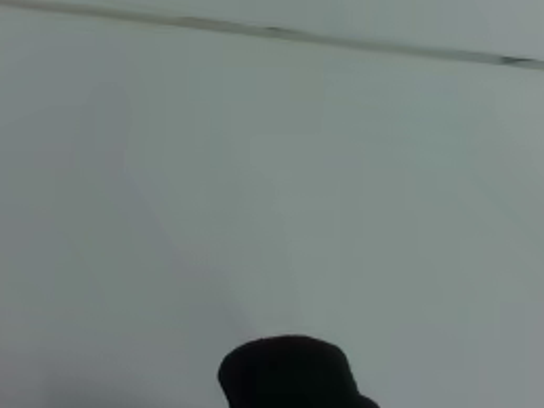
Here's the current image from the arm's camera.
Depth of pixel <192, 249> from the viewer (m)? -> The depth is 0.297 metres.
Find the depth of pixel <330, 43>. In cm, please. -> 38.4 centimetres or so.
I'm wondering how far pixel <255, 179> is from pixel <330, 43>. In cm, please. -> About 7.5 centimetres apart.
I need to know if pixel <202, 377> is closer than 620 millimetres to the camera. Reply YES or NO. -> YES
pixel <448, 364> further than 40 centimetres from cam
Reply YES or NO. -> NO
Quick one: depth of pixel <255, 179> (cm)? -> I'd estimate 32.6 centimetres.
